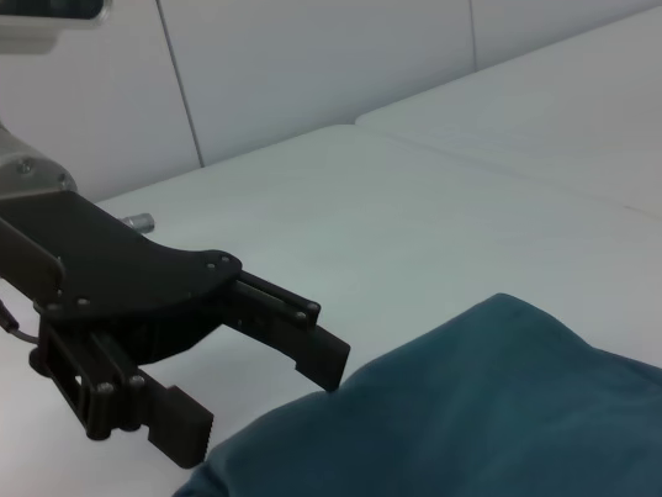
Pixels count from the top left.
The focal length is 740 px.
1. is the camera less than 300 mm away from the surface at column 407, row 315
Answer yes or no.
No
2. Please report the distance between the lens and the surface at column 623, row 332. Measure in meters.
~0.409 m
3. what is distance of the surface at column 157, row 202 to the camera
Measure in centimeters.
~79.8 cm
